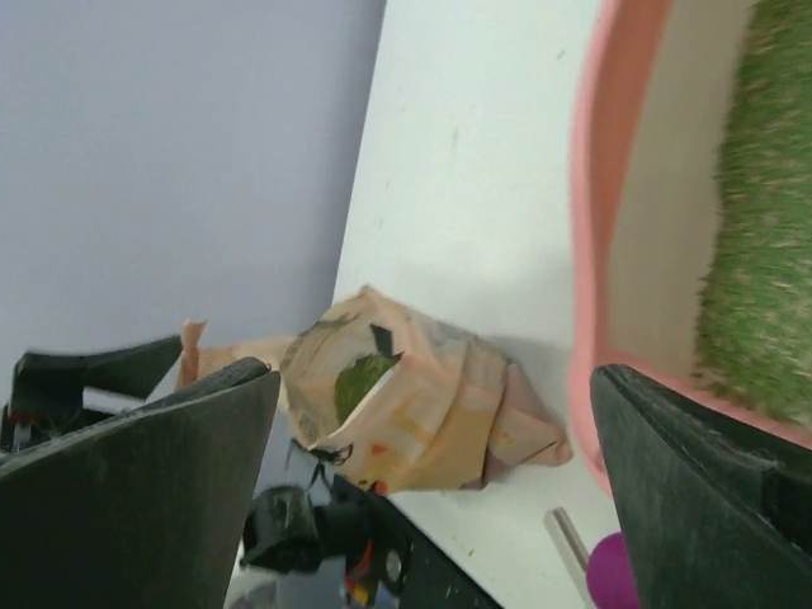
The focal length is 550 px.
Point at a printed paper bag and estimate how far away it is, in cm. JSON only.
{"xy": [412, 402], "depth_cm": 39.2}
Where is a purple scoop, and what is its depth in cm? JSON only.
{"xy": [612, 586], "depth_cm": 31.9}
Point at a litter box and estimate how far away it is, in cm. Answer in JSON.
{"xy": [664, 53], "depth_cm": 31.0}
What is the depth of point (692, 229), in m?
0.35
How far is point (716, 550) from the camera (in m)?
0.08
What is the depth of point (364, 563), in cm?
64.3
